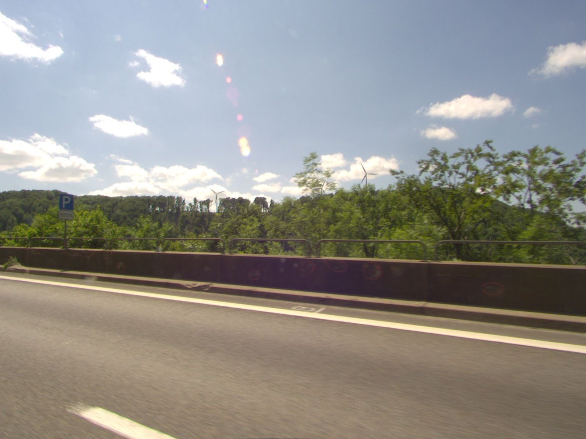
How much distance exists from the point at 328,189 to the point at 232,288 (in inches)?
269

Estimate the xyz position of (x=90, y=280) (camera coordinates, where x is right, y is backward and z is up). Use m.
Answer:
(-6.15, -10.53, -1.78)

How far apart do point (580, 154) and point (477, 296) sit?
12154mm

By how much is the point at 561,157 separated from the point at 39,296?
59.2 feet

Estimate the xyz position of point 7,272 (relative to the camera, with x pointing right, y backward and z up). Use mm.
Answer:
(-10398, -12468, -1866)

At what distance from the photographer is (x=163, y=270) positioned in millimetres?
10194

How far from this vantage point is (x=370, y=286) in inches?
292

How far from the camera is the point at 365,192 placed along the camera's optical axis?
881 inches

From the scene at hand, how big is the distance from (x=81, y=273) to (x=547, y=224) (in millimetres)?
14904

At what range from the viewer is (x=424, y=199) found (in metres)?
17.6

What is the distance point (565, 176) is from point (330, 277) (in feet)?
37.2

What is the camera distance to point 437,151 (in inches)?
655

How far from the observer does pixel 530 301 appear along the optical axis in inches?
243

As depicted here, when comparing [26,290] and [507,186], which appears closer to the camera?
[26,290]

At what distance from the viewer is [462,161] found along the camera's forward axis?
1658cm

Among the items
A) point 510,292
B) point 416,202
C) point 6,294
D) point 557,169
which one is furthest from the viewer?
point 416,202

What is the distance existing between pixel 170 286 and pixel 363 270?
4973 mm

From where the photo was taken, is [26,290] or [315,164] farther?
[315,164]

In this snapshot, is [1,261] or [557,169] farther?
[1,261]

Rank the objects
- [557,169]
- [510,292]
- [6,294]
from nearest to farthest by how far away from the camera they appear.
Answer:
[510,292] < [6,294] < [557,169]

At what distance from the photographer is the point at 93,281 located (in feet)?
33.8

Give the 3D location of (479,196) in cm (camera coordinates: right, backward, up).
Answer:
(797, -1595, 94)

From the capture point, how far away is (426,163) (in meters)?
17.3
